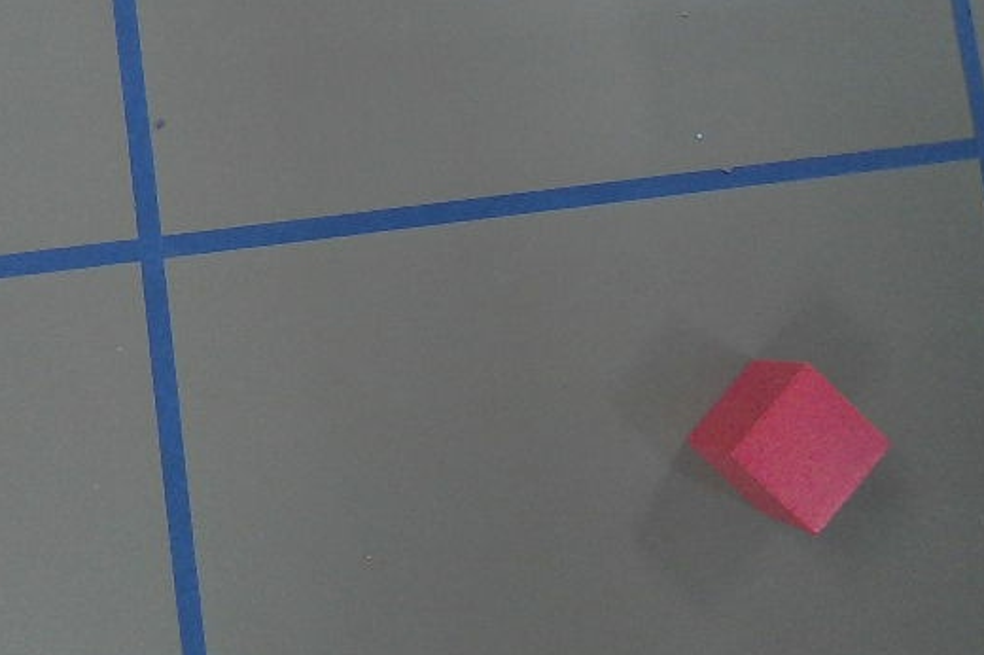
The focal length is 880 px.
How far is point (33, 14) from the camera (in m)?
0.39
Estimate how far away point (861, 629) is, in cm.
40.5
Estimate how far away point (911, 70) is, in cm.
43.0
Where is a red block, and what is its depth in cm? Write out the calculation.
Pixel: (793, 445)
Endpoints: (745, 495), (833, 388)
Apparent size = sqrt((833 - 745)^2 + (495 - 388)^2) = 139 px
Physical size ≈ 5.9 cm
Depth = focal length * physical size / apparent size = 880 * 5.9 / 139 = 37.4 cm
